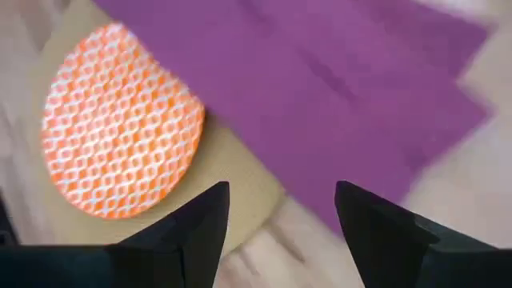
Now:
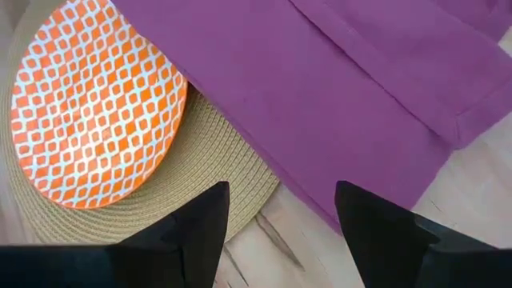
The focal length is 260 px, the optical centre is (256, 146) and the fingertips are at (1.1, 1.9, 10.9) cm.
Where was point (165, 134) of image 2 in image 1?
[185, 151]
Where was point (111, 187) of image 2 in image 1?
[137, 199]
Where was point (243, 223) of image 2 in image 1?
[254, 229]
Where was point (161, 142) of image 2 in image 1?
[182, 158]
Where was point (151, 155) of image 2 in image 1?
[173, 170]
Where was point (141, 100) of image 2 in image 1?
[161, 121]
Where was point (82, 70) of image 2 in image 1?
[106, 95]
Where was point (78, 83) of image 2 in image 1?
[103, 106]
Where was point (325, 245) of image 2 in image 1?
[326, 247]
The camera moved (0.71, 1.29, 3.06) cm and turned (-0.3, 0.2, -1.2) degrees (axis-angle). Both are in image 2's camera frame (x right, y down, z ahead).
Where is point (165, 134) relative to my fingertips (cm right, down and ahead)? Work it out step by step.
Same point in image 1: (185, 151)
Lens distortion: small
Corrected for the turn = (185, 151) rotated by (0.3, -0.2, 1.2) degrees = (184, 148)
Disparity in x = 184 − 165 = 19 px
Pixels from centre = 184 − 256 = -72 px
Depth = (focal length × move right − pixels from centre × move ahead) ÷ disparity = (260 × 0.71 − (-72) × 3.06) ÷ 19 = (184.6 − (-220.32)) ÷ 19 = 404.92 ÷ 19 = 21.3 cm
Right of the camera = (x − centre x) × depth ÷ focal length = (165 − 256) × 21.3 ÷ 260 = -7.5 cm
Down from the camera = (y − centre y) × depth ÷ focal length = (134 − 146) × 21.3 ÷ 260 = -1.0 cm
Offset = (right, down, depth) − fingertips = (-7.5, -1.0, 21.3) − (1.1, 1.9, 10.9) = (-8.6, -2.9, 10.4) cm
Is that point where the fingertips would close? no
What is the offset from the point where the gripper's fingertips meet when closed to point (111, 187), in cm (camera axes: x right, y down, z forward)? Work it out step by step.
Same point in image 1: (137, 199)
Lens distortion: small
Corrected for the turn = (137, 199) rotated by (0.3, -0.2, 1.2) degrees = (135, 195)
Disparity in x = 135 − 111 = 24 px
Pixels from centre = 135 − 256 = -121 px
Depth = (focal length × move right − pixels from centre × move ahead) ÷ disparity = (260 × 0.71 − (-121) × 3.06) ÷ 24 = (184.6 − (-370.26)) ÷ 24 = 554.86 ÷ 24 = 23.1 cm
Right of the camera = (x − centre x) × depth ÷ focal length = (111 − 256) × 23.1 ÷ 260 = -12.9 cm
Down from the camera = (y − centre y) × depth ÷ focal length = (187 − 146) × 23.1 ÷ 260 = 3.6 cm
Offset = (right, down, depth) − fingertips = (-12.9, 3.6, 23.1) − (1.1, 1.9, 10.9) = (-14.0, 1.7, 12.2) cm
Is that point where the fingertips would close? no
